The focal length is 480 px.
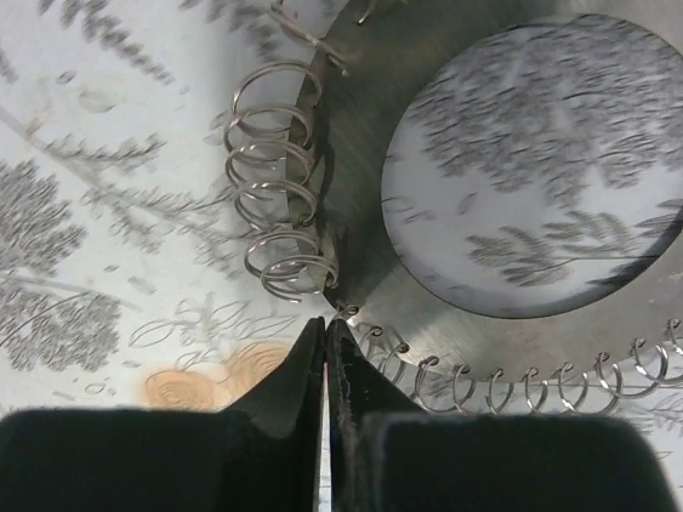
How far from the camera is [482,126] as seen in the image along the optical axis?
5.04 inches

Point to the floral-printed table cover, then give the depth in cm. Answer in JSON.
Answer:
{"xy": [49, 214], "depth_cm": 14.6}

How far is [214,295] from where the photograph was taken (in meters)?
0.16

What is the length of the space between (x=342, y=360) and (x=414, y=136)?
0.06 m

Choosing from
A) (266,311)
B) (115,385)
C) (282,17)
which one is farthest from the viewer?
(115,385)

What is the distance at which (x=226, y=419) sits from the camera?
0.03 m

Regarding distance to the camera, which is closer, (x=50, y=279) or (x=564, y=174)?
(x=564, y=174)

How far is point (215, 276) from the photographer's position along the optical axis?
154mm

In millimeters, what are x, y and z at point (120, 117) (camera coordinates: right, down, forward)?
(-61, -39, 130)

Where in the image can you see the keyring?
[300,240]

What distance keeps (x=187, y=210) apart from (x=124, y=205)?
0.77 inches

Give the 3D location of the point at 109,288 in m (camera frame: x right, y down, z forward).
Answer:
(-0.079, 0.011, 0.158)

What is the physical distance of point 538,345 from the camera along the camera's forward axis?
0.16 m

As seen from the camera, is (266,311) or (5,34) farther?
(266,311)

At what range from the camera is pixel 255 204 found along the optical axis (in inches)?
5.57

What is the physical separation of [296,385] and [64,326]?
12.0 centimetres

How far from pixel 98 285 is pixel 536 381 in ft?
0.51

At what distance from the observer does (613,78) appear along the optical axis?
12.1cm

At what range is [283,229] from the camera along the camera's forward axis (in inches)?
5.70
